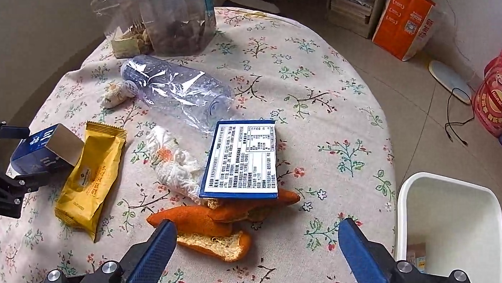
Which is farther out, the orange peel at pixel column 216, row 227 or the tablecloth at pixel column 295, row 79? Tell me briefly. The tablecloth is the more distant one.
How wide is the white printed packet at pixel column 243, row 160, so I know how far to open the claw in centimeters? Tell me briefly. Just about 5.5 cm.
What's the depth to the crumpled tissue at pixel column 173, row 162 in centimeters? Tell me briefly. Depth: 18.7 cm.
